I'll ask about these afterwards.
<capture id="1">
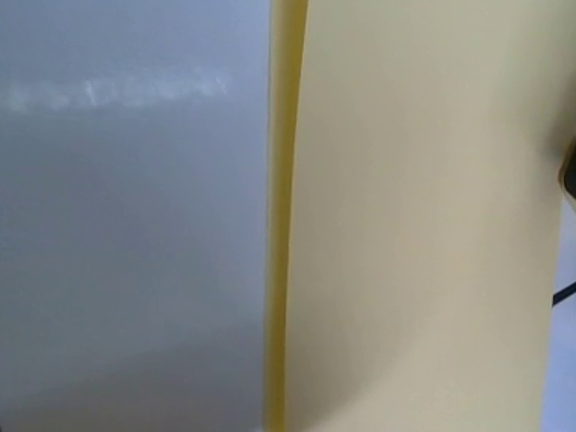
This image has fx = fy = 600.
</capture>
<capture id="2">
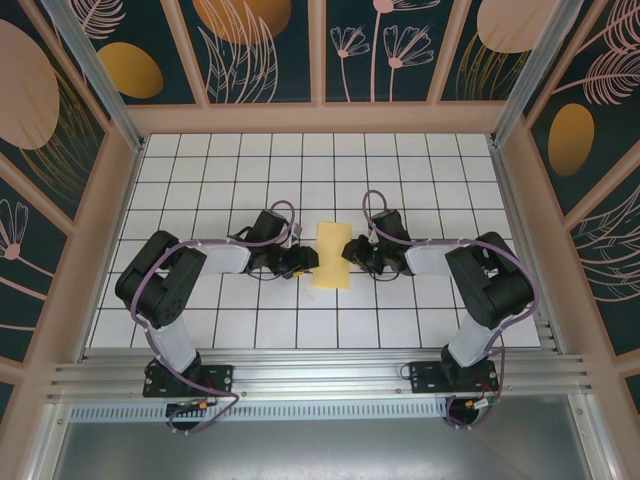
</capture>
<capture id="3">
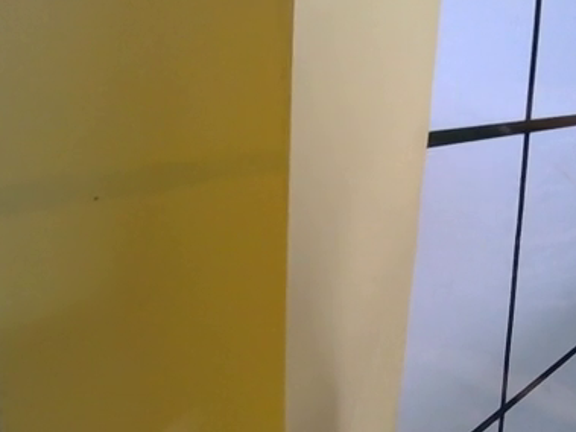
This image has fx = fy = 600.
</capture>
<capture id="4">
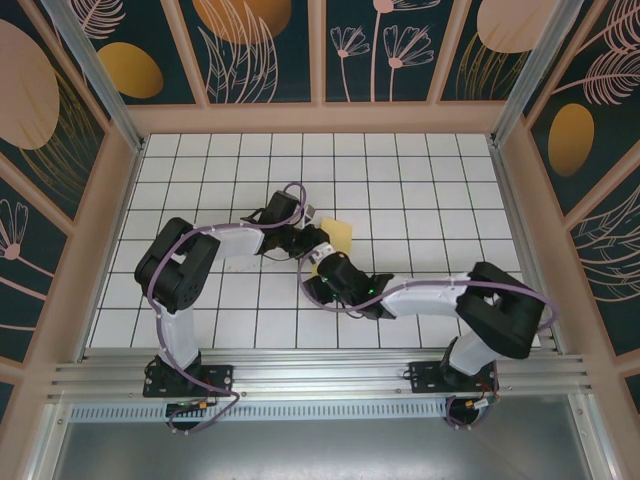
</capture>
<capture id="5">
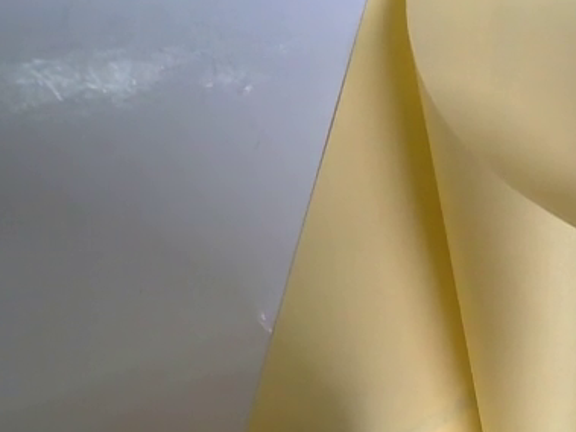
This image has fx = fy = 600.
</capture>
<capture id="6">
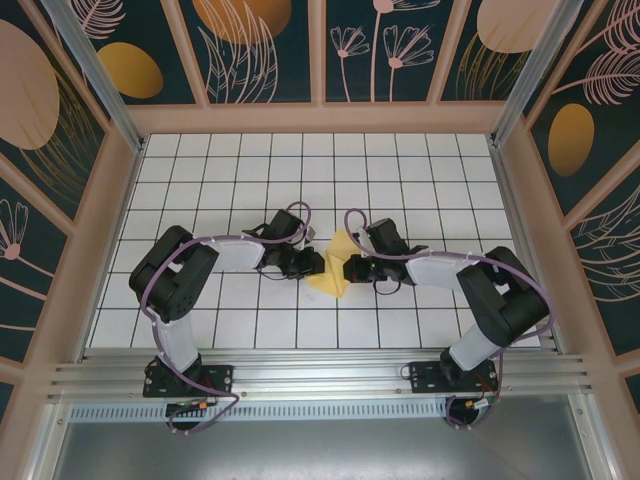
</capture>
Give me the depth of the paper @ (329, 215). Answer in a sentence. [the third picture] I'd say 3.9 inches.
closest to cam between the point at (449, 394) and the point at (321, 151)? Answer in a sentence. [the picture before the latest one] The point at (321, 151) is the nearer one.
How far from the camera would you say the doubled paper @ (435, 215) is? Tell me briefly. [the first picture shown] Somewhere near 4.5 inches.
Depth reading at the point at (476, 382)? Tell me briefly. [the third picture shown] About 7.3 inches.
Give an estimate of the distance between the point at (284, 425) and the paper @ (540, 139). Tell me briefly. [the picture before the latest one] 2.6 inches
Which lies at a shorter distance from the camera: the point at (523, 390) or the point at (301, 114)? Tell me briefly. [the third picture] The point at (301, 114).
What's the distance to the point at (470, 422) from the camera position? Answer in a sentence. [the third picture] The point at (470, 422) sits about 7.4 inches away.
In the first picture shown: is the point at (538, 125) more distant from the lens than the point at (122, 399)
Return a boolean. true
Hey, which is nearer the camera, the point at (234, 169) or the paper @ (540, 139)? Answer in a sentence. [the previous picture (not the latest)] That's the point at (234, 169).
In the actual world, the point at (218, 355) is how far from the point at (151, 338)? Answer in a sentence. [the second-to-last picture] It comes to 0.4 inches.
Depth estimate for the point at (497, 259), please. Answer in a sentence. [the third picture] The point at (497, 259) sits about 7.2 inches away.
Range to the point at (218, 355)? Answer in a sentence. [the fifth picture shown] The point at (218, 355) sits about 3.0 inches away.
